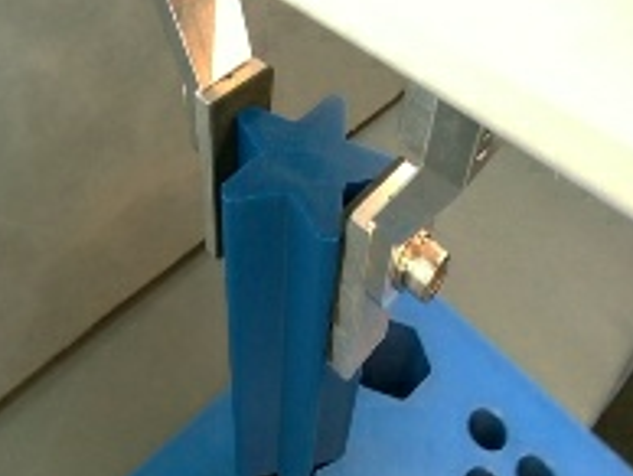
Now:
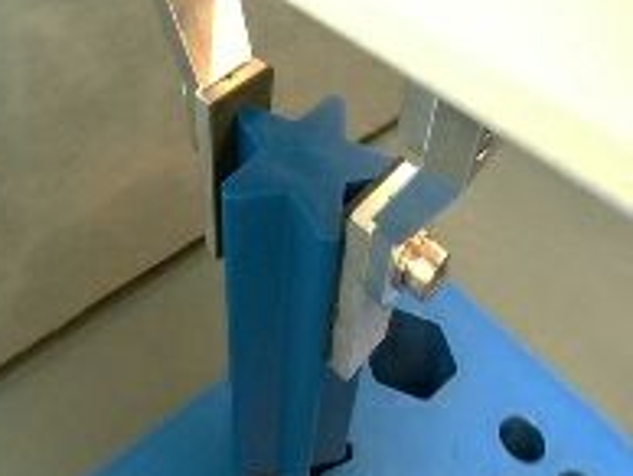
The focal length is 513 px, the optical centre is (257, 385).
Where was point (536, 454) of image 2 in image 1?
[499, 442]
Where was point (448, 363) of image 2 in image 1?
[423, 364]
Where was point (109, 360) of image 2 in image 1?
[117, 371]
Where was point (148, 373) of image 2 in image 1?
[154, 381]
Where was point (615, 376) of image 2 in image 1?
[574, 357]
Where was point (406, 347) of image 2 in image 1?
[389, 349]
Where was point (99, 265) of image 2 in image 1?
[103, 283]
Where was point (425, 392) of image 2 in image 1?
[403, 392]
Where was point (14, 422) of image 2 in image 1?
[35, 435]
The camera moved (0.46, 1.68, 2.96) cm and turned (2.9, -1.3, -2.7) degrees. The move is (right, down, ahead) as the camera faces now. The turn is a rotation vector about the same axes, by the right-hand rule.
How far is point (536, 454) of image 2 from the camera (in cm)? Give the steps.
Match in image 1: (499, 442)
Lens distortion: small, but non-square pixels can throw off triangulation
Depth ≈ 21.8 cm
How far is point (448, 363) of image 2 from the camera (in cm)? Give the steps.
Match in image 1: (423, 364)
Lens distortion: small
Corrected for the turn = (423, 364) rotated by (-2.9, 1.3, 2.7) degrees = (436, 398)
Disparity in y = 398 - 363 = 35 px
Pixels from centre = 398 - 385 = 13 px
Depth = (focal length * move down - pixels from centre * move ahead) / disparity = (513 * 1.68 - 13 * 2.96) / 35 = (861.84 - 38.48) / 35 = 823.36 / 35 = 23.5 cm
